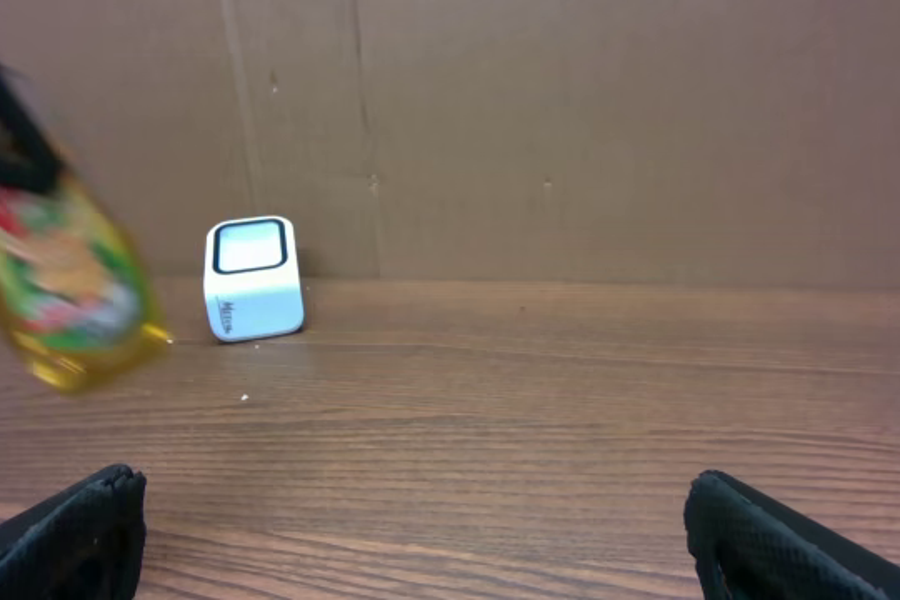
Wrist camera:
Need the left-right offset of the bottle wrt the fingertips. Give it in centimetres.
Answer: 15.3 cm left
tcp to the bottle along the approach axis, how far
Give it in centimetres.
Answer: 12.8 cm
